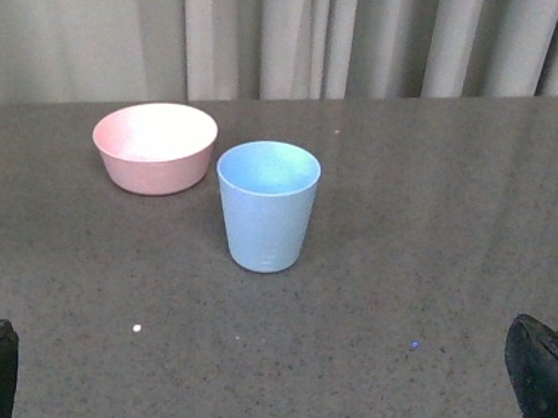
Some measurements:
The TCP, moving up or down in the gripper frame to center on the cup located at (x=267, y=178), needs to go 15.7 cm down.
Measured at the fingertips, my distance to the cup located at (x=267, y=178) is 38.8 cm.
